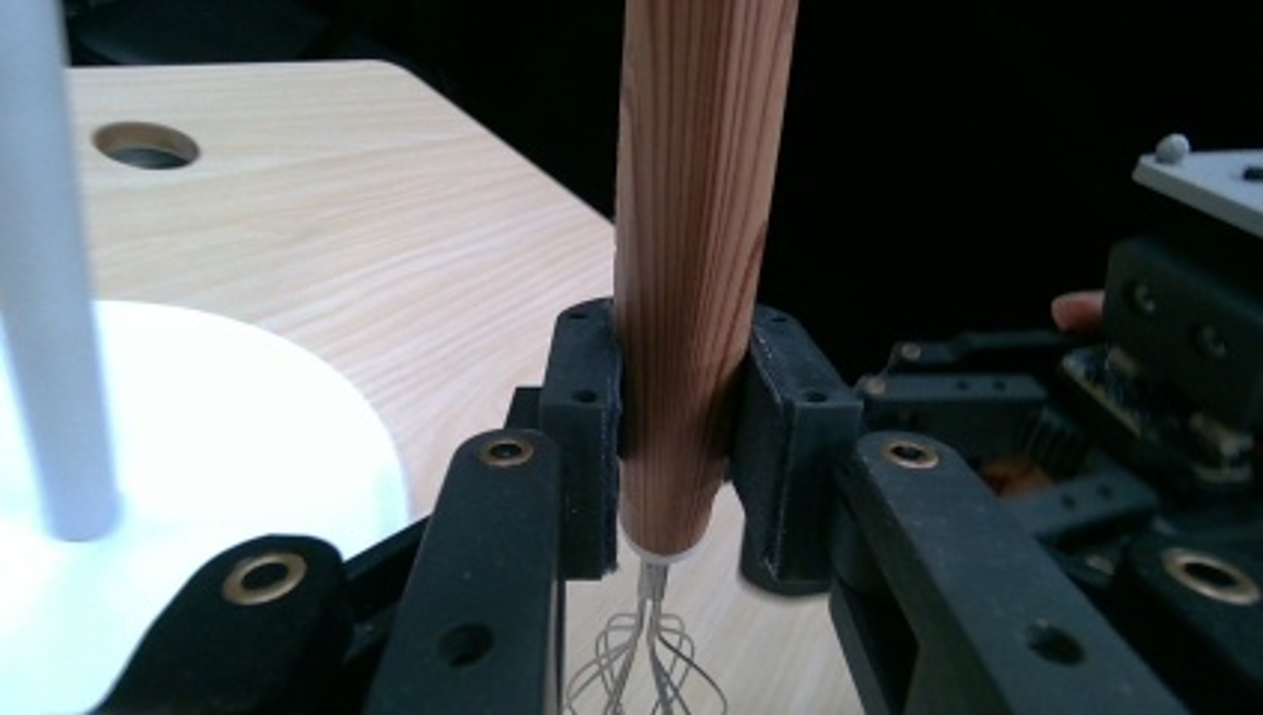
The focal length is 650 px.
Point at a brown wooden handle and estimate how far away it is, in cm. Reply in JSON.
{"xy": [707, 49], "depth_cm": 7.2}
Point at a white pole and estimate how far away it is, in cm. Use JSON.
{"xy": [46, 275], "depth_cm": 14.9}
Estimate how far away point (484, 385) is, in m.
0.343
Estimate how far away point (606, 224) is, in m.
0.517
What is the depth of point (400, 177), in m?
0.448
